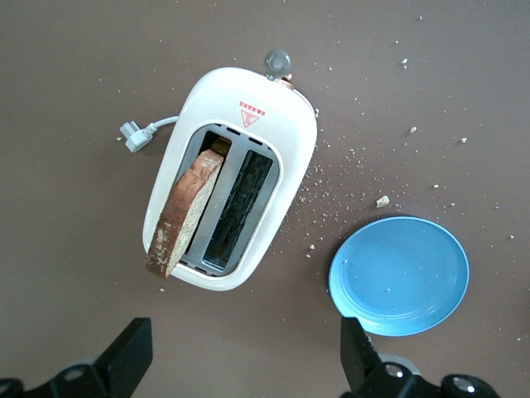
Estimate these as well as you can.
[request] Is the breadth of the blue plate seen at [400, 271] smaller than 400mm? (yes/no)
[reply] Yes
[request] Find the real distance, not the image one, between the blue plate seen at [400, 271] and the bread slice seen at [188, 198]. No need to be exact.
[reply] 369mm
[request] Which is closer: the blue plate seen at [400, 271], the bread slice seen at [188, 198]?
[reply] The bread slice
